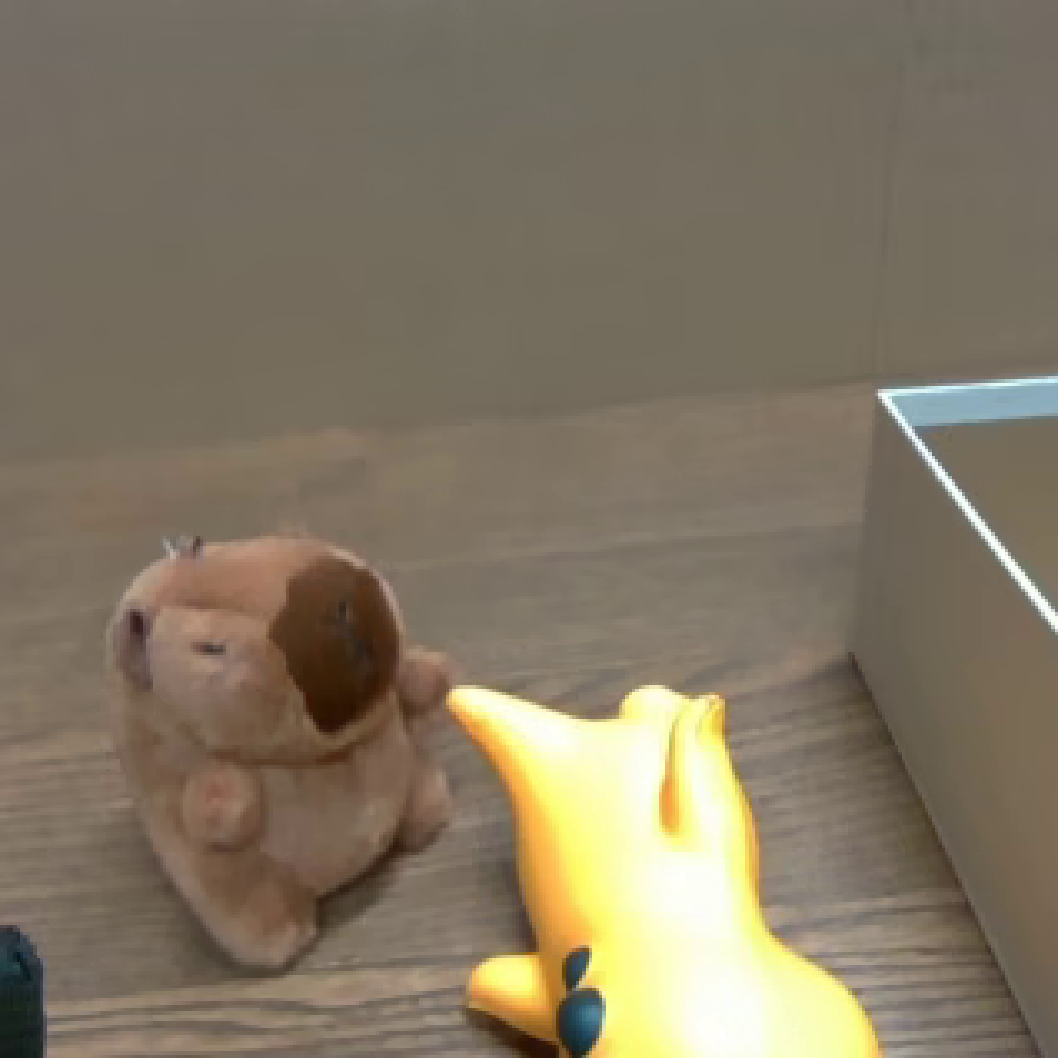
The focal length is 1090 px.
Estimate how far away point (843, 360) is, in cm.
61.5
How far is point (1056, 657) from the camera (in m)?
0.236
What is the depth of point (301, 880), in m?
0.289
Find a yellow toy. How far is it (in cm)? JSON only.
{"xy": [716, 1036], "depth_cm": 20.0}
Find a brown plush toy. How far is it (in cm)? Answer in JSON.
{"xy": [281, 693], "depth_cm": 25.9}
